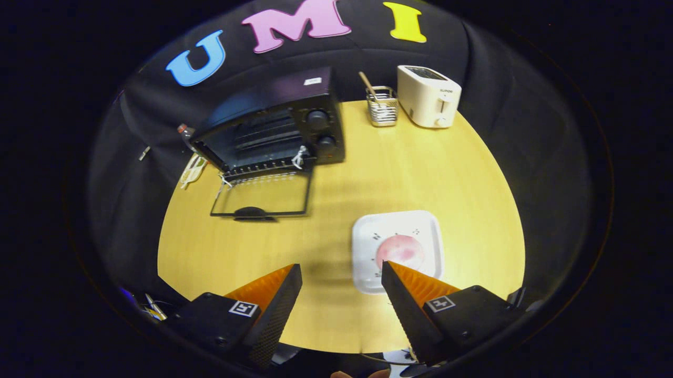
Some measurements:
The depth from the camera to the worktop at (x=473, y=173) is 31.5 centimetres.
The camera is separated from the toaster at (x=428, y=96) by 30.5 centimetres.
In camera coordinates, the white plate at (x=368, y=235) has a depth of 29.4 centimetres.
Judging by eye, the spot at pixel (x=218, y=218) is 37.9 centimetres from the camera.
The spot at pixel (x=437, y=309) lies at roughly 5.7 centimetres from the camera.
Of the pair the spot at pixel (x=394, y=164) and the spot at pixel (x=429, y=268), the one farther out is the spot at pixel (x=394, y=164).
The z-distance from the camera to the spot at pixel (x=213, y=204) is 40.8 centimetres.
